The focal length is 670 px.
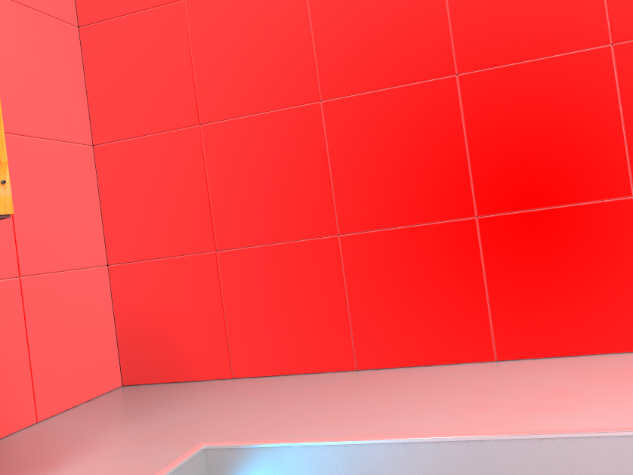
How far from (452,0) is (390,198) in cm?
72

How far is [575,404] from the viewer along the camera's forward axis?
5.58 ft

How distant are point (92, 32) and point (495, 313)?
1.95m

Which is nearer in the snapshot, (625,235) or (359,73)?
(625,235)

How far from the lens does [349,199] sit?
8.02ft

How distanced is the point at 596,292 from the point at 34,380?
75.2 inches

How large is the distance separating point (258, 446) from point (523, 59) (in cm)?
151

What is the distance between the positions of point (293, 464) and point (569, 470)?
0.65 metres

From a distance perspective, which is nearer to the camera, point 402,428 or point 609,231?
point 402,428

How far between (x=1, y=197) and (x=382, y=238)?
132 cm

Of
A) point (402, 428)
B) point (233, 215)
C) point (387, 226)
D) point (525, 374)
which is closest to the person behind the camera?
point (402, 428)

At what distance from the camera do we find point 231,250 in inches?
102

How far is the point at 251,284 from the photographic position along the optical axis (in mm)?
2578

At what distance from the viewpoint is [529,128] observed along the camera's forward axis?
2.24 meters

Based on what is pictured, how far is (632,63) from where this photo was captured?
7.02 ft

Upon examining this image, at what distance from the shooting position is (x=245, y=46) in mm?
2545

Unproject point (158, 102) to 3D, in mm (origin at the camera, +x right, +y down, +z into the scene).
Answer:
(-633, -542, 2670)

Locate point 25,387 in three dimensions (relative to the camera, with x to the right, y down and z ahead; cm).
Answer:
(-98, 50, 226)

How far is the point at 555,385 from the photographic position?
190cm

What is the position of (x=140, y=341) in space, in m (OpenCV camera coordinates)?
(-0.71, 0.42, 2.74)

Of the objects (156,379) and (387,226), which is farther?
(156,379)

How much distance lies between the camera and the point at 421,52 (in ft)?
7.69

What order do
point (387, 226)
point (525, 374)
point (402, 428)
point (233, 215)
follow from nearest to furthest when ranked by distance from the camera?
point (402, 428) → point (525, 374) → point (387, 226) → point (233, 215)
